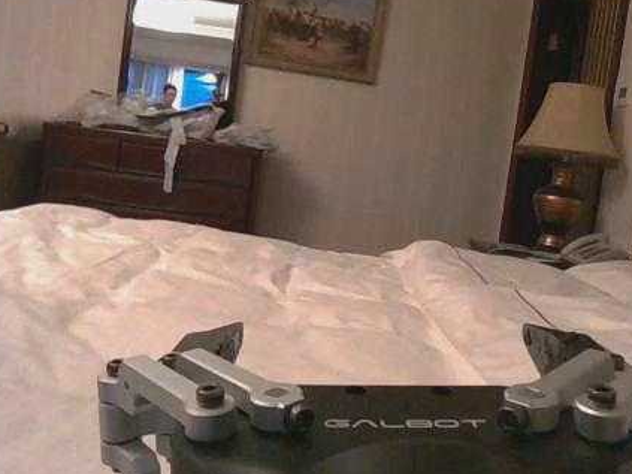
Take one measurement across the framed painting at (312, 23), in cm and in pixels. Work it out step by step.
Real span ≈ 80.2 cm
Edges: (256, 14), (381, 35)
Span in the image = sqrt((381 - 256)^2 + (35 - 14)^2) = 127 px
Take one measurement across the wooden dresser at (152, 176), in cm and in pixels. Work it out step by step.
Real span ≈ 115.2 cm
Edges: (43, 162), (257, 191)
Span in the image = sqrt((257 - 43)^2 + (191 - 162)^2) = 216 px
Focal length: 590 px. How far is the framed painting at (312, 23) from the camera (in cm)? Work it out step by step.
Depth = focal length * real span / span in the image = 590 * 80.2 / 127 = 372.6 cm
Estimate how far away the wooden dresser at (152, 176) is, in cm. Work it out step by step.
Depth = focal length * real span / span in the image = 590 * 115.2 / 216 = 314.7 cm
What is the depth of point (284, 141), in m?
3.756
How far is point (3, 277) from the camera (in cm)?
94.8
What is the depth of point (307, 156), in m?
3.777
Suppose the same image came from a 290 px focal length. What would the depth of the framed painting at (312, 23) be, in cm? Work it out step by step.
Depth = focal length * real span / span in the image = 290 * 80.2 / 127 = 183.1 cm
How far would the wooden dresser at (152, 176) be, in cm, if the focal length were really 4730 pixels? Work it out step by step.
Depth = focal length * real span / span in the image = 4730 * 115.2 / 216 = 2522.7 cm
